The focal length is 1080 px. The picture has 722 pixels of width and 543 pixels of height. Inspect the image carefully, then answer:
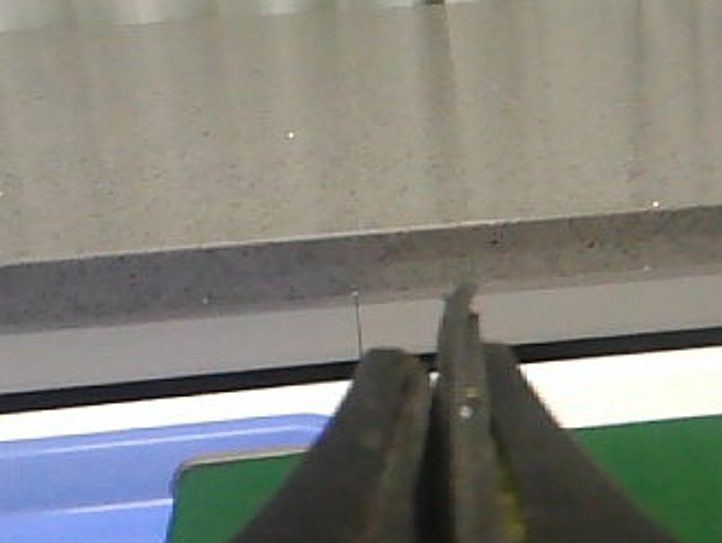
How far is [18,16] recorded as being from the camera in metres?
1.222

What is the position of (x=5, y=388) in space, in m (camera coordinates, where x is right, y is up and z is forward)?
(-0.205, -0.067, 0.659)

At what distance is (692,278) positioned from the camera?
0.633m

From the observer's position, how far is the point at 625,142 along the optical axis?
0.720 m

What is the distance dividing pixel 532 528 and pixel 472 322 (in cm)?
4.8

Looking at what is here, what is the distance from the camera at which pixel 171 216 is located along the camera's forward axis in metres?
0.665

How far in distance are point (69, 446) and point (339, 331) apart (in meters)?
0.164

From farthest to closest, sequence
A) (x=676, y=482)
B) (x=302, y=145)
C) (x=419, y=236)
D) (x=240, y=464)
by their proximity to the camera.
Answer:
(x=302, y=145), (x=419, y=236), (x=240, y=464), (x=676, y=482)

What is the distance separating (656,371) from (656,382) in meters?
0.011

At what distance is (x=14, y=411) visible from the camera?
2.185ft

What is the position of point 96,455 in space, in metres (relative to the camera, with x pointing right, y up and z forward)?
(-0.129, -0.089, 0.555)

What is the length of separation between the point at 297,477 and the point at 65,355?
23.03 inches

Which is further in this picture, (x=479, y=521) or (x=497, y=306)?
(x=497, y=306)

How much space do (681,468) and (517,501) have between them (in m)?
0.378

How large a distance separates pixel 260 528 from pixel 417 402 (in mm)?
27

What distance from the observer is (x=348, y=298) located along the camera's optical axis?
63.4 cm

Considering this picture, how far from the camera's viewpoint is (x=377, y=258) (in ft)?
2.041

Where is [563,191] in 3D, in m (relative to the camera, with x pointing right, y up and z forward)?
(0.122, 0.048, 0.648)

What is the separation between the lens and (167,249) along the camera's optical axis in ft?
2.031

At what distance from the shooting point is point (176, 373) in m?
0.657

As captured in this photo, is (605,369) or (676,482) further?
(605,369)

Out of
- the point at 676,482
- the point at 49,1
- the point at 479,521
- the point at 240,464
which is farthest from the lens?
the point at 49,1

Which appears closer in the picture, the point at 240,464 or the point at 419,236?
the point at 240,464
